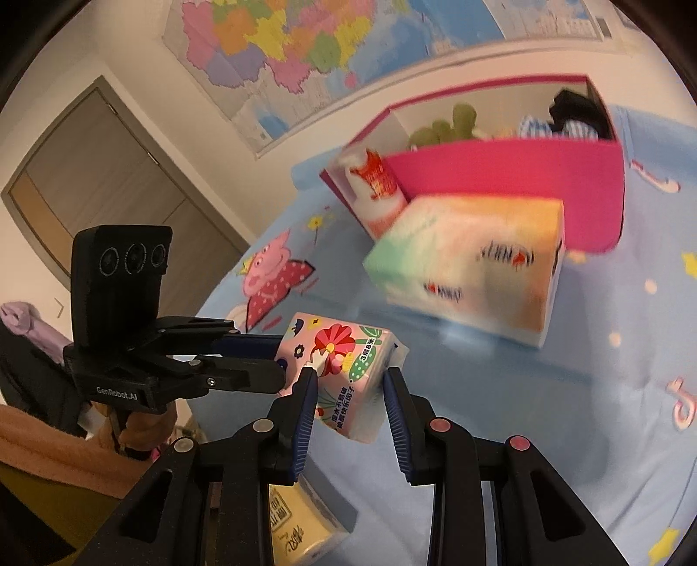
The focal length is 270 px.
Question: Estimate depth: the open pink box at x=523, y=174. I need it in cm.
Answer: I'd estimate 13.1 centimetres.

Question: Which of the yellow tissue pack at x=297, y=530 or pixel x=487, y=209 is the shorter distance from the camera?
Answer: Looks like the yellow tissue pack at x=297, y=530.

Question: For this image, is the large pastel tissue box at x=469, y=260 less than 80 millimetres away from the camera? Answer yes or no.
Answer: No

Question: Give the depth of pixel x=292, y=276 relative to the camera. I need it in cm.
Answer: 35.7 centimetres from the camera.

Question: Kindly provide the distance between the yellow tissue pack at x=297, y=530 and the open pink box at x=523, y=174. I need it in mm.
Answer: About 261 millimetres.

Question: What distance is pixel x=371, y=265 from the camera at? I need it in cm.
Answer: Around 18.8 centimetres.

